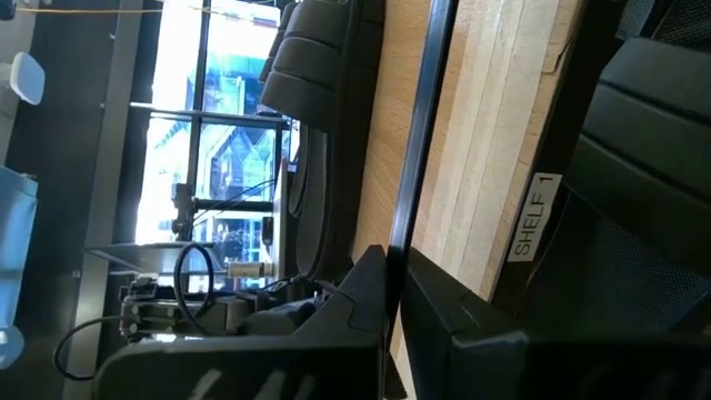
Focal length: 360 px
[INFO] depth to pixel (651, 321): 17.9 cm.
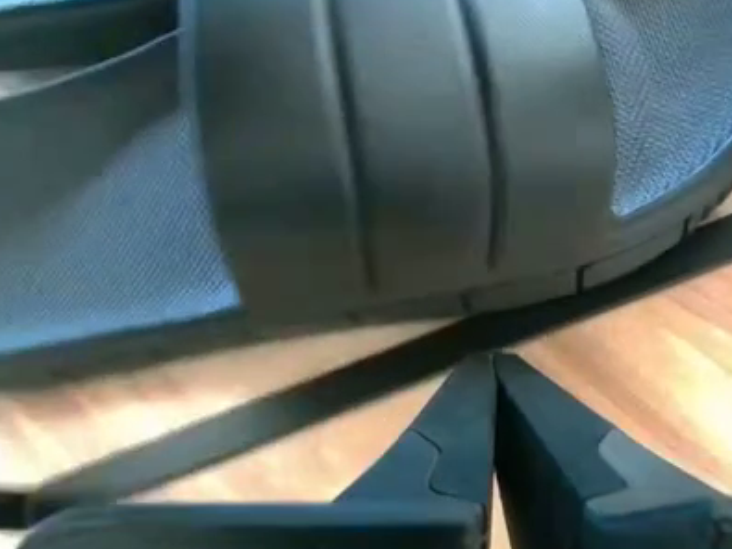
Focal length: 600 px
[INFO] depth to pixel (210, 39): 9.7 cm.
